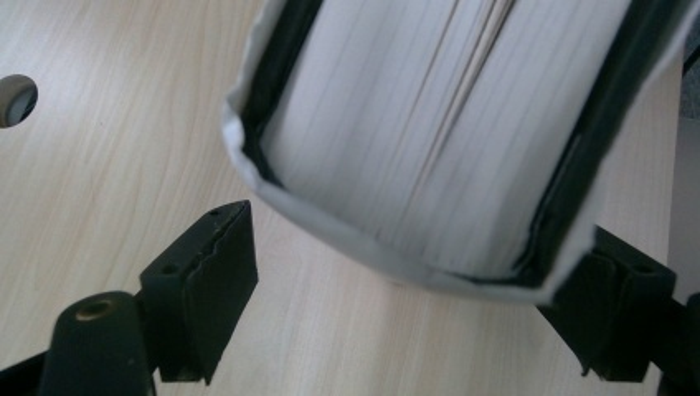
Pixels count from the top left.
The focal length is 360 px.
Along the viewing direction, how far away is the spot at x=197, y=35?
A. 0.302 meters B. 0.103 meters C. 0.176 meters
A.
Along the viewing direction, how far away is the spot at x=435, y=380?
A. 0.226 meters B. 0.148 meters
A.
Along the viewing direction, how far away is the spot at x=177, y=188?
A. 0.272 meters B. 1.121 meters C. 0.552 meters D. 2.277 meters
A.
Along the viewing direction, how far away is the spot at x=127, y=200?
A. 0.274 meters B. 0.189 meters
A.
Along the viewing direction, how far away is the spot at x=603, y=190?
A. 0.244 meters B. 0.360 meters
A.
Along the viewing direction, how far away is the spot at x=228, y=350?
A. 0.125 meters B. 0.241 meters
B.
